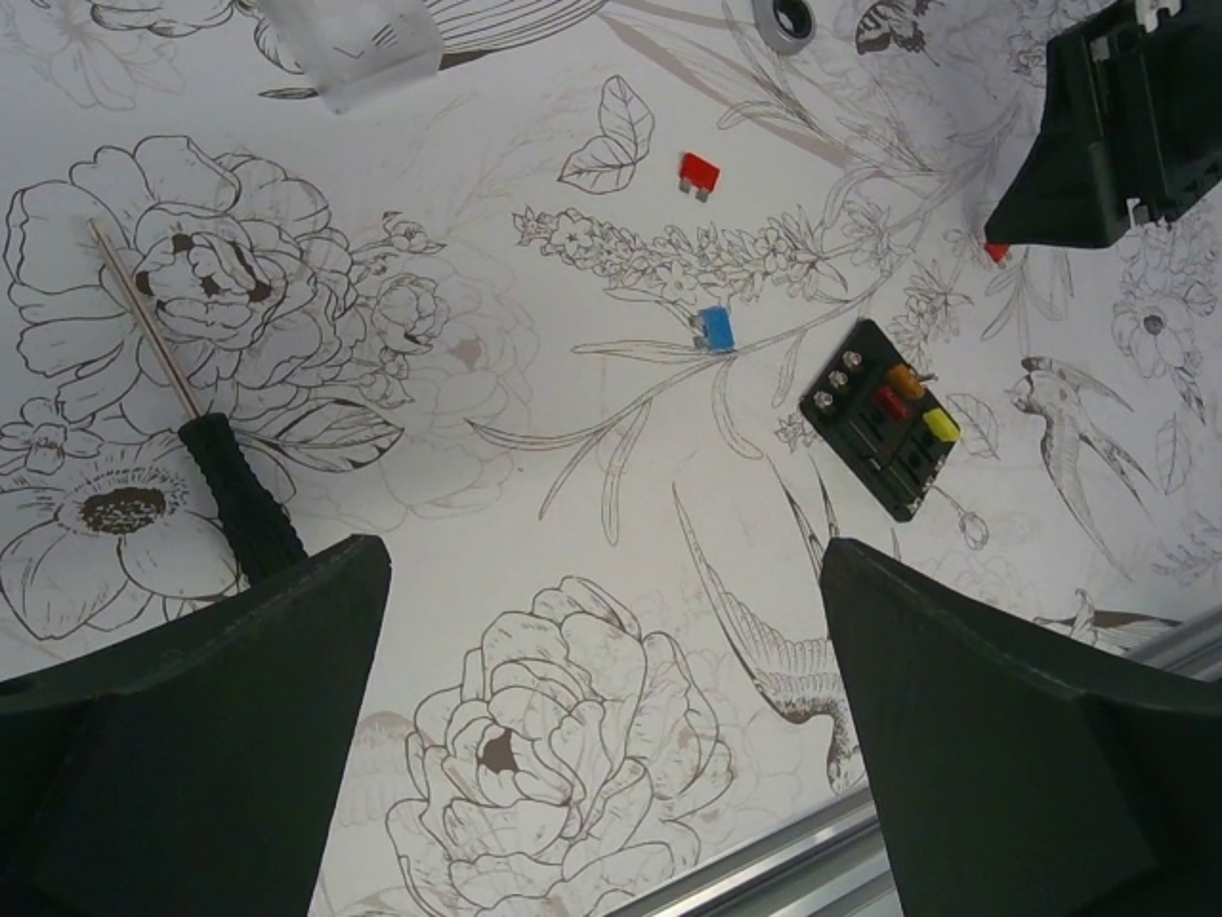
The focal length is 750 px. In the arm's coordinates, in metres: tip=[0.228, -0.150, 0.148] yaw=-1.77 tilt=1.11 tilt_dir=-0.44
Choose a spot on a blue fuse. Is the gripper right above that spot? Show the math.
Blue fuse: at (711, 323)
Going straight down, the gripper lands at: (429, 570)
Gap right in the picture ≈ 0.124 m
Gap up in the picture ≈ 0.114 m
Picture right, in the arm's axes = (cos(yaw), sin(yaw)) = (cos(-1.77), sin(-1.77)) = (-0.198, -0.980)
Picture up, in the arm's axes = (-sin(yaw), cos(yaw)) = (0.980, -0.198)
Move = gap right × picture right + gap up × picture up = 0.124 × (-0.198, -0.980) + 0.114 × (0.980, -0.198) = (0.087, -0.144) m
Target = tip + move = (0.228, -0.150) + (0.087, -0.144) = (0.315, -0.294) m
Distance to move = √(0.087² + (-0.144)²) = 0.168 m
Lined up (within 0.02 m)? 0.168 ≥ 0.02, so no
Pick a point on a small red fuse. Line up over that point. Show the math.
Small red fuse: at (697, 172)
Going straight down, the gripper lands at: (429, 570)
Gap right in the picture ≈ 0.117 m
Gap up in the picture ≈ 0.187 m
Picture right, in the arm's axes = (cos(yaw), sin(yaw)) = (cos(-1.77), sin(-1.77)) = (-0.198, -0.980)
Picture up, in the arm's axes = (-sin(yaw), cos(yaw)) = (0.980, -0.198)
Move = gap right × picture right + gap up × picture up = 0.117 × (-0.198, -0.980) + 0.187 × (0.980, -0.198) = (0.160, -0.152) m
Target = tip + move = (0.228, -0.150) + (0.160, -0.152) = (0.388, -0.302) m
Distance to move = √(0.160² + (-0.152)²) = 0.221 m
Already lined up (within 0.02 m)? 0.221 ≥ 0.02, so no
